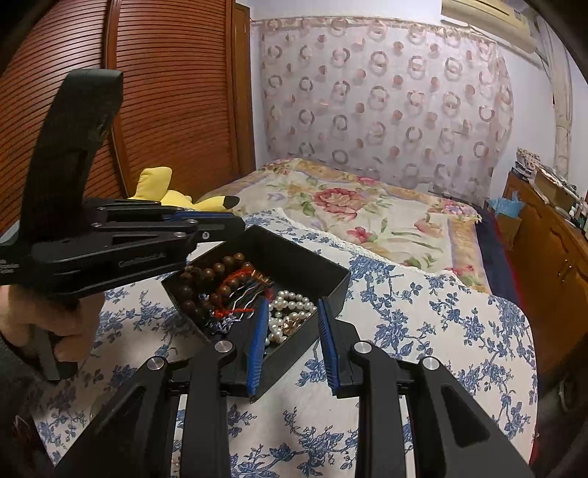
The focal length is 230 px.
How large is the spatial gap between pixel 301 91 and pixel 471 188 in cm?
175.0

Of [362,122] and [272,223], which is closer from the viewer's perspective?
[272,223]

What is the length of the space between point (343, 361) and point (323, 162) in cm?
215.6

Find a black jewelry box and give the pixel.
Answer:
(294, 268)

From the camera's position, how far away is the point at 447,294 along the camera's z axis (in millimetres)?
233

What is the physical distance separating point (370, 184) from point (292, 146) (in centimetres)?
115.9

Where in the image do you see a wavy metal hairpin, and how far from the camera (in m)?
(243, 298), 0.228 m

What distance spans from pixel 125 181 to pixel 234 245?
2.570 feet

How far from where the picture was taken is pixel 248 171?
160.9cm

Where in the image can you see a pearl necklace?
[290,305]

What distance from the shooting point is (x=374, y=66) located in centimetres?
131.4

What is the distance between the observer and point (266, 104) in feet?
6.255

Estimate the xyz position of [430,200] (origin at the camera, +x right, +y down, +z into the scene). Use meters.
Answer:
(0.767, -0.266, 1.075)

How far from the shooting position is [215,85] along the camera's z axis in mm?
918

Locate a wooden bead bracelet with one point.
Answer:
(206,276)

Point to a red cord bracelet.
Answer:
(235,279)

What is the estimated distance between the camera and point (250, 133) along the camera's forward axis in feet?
6.485

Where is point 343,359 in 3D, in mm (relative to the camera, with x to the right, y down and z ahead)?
(18, 40, 74)

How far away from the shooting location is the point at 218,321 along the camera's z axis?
0.199m

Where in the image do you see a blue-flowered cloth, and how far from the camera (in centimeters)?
[423,331], 20.0 centimeters

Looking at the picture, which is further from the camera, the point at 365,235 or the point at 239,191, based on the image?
the point at 239,191

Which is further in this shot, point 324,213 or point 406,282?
point 324,213

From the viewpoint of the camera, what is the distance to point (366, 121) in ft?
5.380
